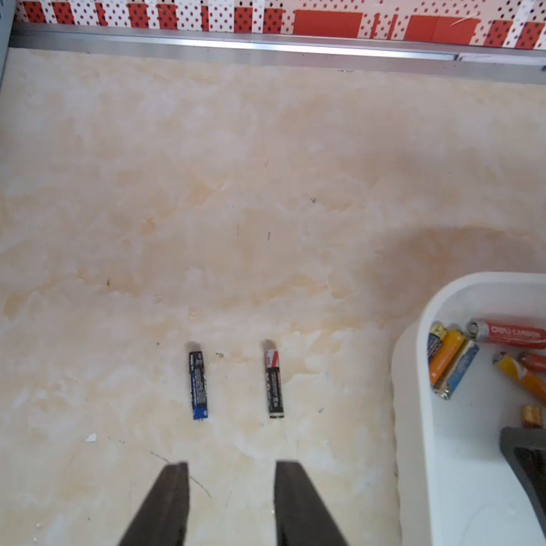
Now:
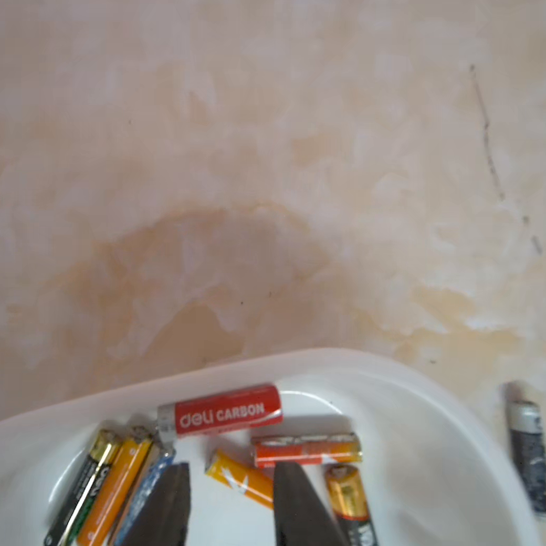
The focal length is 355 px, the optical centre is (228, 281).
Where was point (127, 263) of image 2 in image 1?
[445, 245]
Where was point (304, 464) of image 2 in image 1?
out of view
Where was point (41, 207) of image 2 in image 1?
[397, 204]
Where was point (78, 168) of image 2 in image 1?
[419, 190]
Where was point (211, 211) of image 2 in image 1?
[496, 230]
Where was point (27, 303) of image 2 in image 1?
[387, 251]
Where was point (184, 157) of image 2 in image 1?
[480, 198]
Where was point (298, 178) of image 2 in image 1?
out of view
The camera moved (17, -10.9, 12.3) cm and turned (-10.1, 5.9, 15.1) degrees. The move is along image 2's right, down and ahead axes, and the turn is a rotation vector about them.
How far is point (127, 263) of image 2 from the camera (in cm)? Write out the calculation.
Same point in image 1: (445, 245)
Lens distortion: small
Without the rotation = (445, 245) rotated by (10.1, -5.9, -15.1) degrees = (382, 133)
Parallax in x = 382 - 127 = 255 px
Pixels from centre = 382 - 228 = 154 px
Depth = (focal length · move right - pixels from centre · move ahead) / parallax = (355 · 17 - 154 · 12.3) / 255 = (6035 - 1894.2) / 255 = 4140.8 / 255 = 16.2 cm
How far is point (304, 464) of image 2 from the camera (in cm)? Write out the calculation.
Same point in image 1: out of view, so can't triangulate
Estimated depth ≈ 14.2 cm
